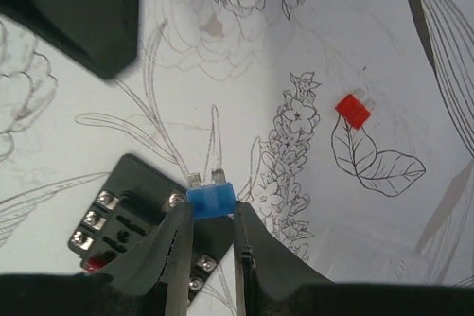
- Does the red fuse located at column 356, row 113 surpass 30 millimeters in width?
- no
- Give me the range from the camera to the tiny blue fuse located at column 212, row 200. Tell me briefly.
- Depth: 146 millimeters.
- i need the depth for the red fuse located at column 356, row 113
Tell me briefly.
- It's about 220 millimeters away.
